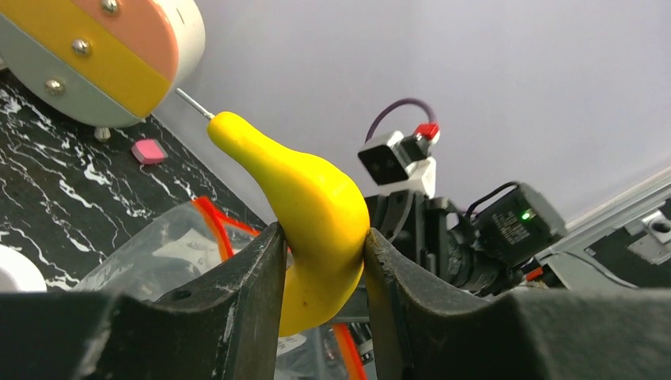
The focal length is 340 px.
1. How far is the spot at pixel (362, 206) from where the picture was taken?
Approximately 13 centimeters
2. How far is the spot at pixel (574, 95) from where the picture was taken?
Approximately 64 centimeters
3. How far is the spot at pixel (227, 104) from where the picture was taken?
Approximately 74 centimeters
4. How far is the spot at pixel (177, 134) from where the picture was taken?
Approximately 75 centimeters
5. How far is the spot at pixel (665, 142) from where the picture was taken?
Approximately 65 centimeters
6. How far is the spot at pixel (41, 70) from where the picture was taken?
Approximately 48 centimeters
